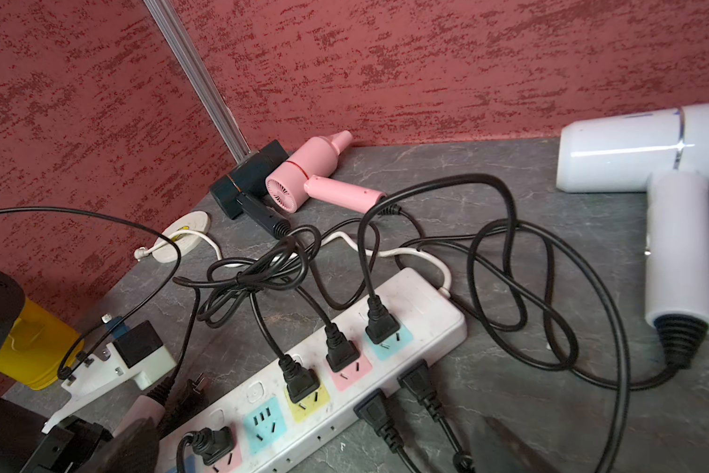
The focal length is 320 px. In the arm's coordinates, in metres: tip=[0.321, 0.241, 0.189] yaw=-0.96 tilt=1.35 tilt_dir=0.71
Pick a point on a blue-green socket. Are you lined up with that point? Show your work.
Blue-green socket: at (264, 425)
Spot straight below the gripper: below the picture
Offset right in the picture ~ -0.106 m
Offset up in the picture ~ 0.078 m
Picture right, in the arm's axes = (cos(yaw), sin(yaw)) = (cos(-0.96), sin(-0.96)) = (0.574, -0.819)
Picture up, in the arm's axes = (-sin(yaw), cos(yaw)) = (0.819, 0.574)
Move = offset right * picture right + offset up * picture up = -0.106 * (0.574, -0.819) + 0.078 * (0.819, 0.574) = (0.003, 0.132) m
Target = tip + move = (0.321, 0.241) + (0.003, 0.132) = (0.324, 0.373) m
Length of the move = sqrt(0.003**2 + 0.132**2) = 0.132 m
Lined up (within 0.02 m)? 0.132 >= 0.02, so no
